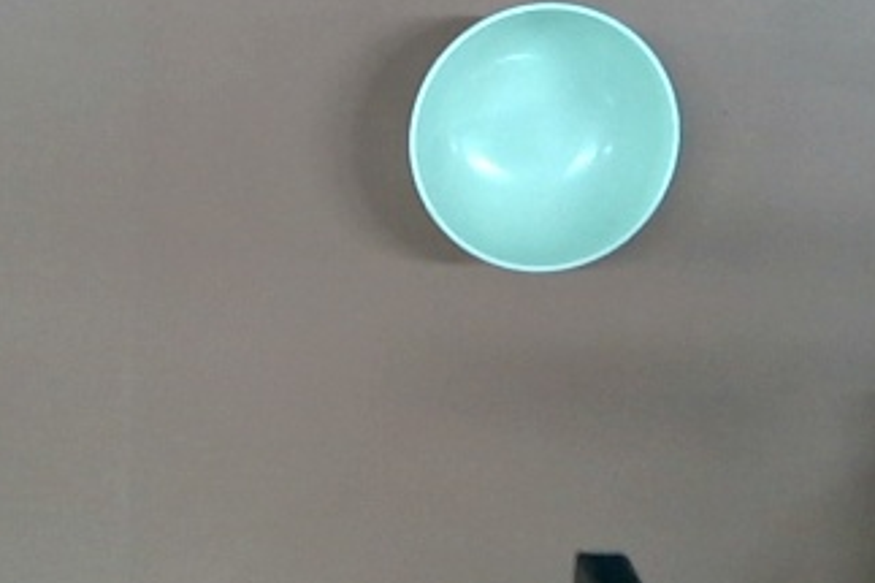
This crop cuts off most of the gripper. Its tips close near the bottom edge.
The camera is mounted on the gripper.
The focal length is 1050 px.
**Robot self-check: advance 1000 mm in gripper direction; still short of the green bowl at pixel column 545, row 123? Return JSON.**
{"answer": false}

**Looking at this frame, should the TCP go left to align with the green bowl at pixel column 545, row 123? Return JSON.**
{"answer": false}

